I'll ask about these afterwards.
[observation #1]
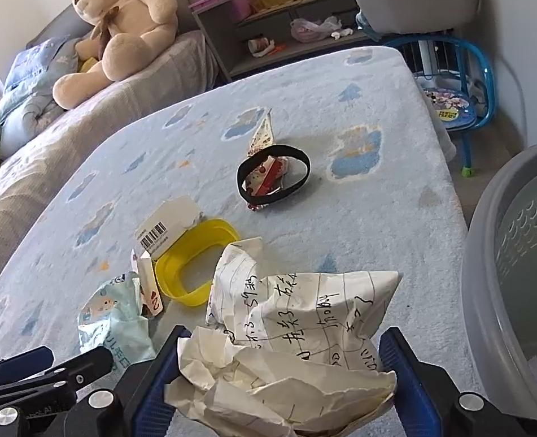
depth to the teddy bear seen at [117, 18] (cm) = 142.6
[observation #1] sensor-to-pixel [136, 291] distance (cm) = 25.4
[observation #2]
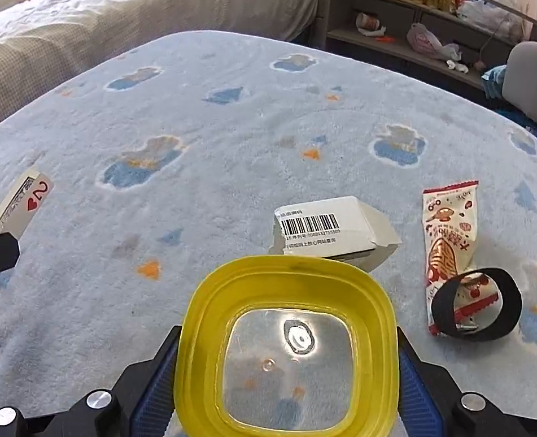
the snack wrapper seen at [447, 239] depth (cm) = 21.5
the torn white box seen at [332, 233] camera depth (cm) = 13.5
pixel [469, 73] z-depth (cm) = 103.4
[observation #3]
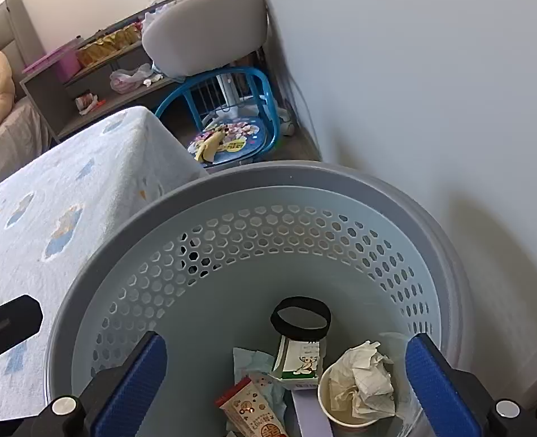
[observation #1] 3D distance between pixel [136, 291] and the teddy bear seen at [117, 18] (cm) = 172.4
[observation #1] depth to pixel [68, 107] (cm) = 136.9
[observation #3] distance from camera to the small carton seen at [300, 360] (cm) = 32.7
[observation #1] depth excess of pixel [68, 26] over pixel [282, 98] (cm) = 117.5
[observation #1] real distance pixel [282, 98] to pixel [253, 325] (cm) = 44.0
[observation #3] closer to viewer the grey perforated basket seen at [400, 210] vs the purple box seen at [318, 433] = grey perforated basket
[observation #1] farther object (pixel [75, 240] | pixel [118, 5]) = pixel [118, 5]
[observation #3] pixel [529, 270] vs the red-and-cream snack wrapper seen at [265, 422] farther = red-and-cream snack wrapper seen at [265, 422]
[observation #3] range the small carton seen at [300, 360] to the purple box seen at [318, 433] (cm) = 8.0
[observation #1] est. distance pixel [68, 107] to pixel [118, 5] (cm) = 58.0
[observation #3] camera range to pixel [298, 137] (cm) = 117.4
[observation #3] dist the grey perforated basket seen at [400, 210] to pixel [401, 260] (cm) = 3.7
